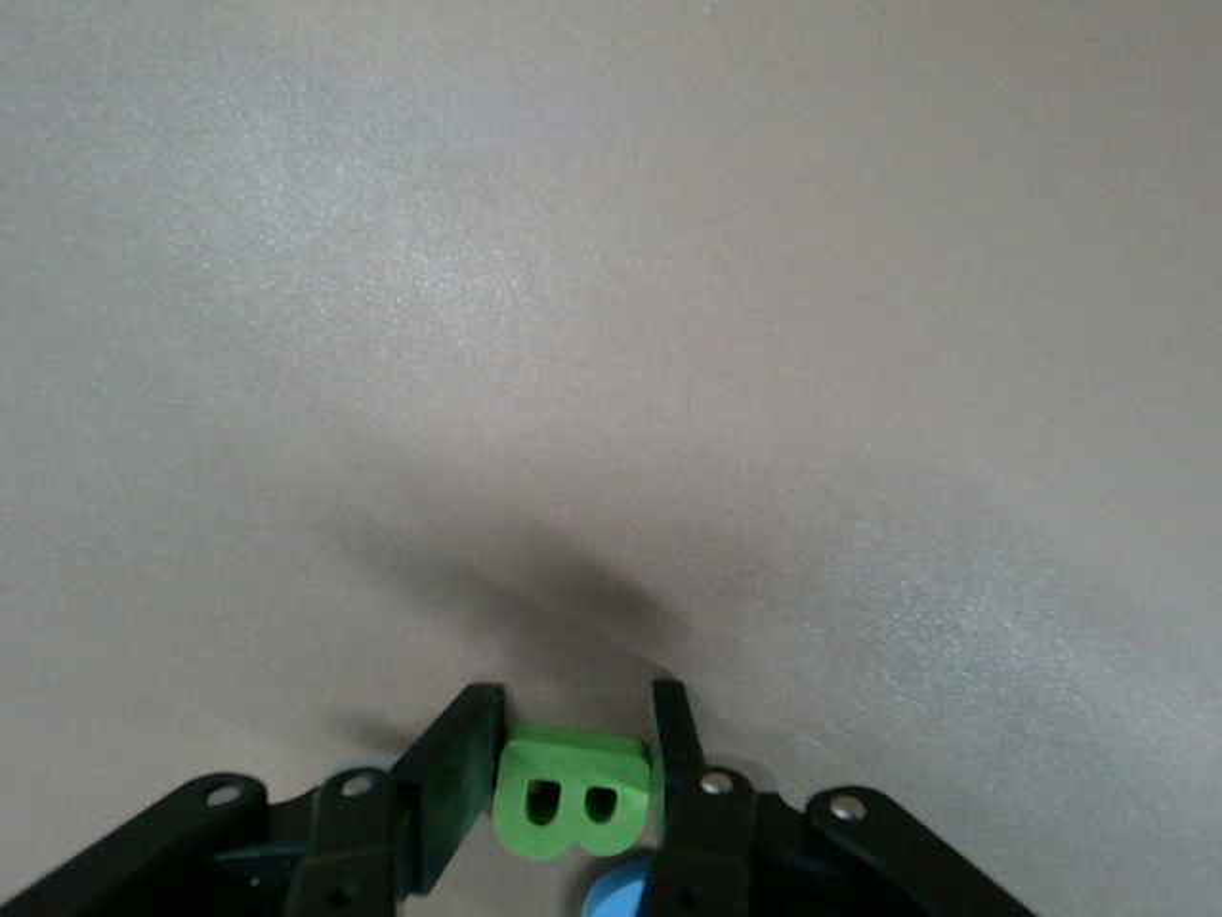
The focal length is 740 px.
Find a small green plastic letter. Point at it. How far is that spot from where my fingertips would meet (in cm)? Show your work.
Where the fingertips would meet: pixel (570, 746), depth ≈ 16.4 cm
Small green plastic letter: pixel (569, 788), depth ≈ 14.8 cm
Forward = object depth − fingertip depth = 14.8 − 16.4 = -1.6 cm
Right of the fingertips ≈ 0.1 cm
Down from the fingertips ≈ 0.2 cm
Total distance = √(forward² + right² + down²) = √((-1.6)² + 0.1² + 0.2²) = 1.6 cm
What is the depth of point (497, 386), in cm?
14.7
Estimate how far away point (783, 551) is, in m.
0.15
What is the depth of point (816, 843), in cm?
10.6
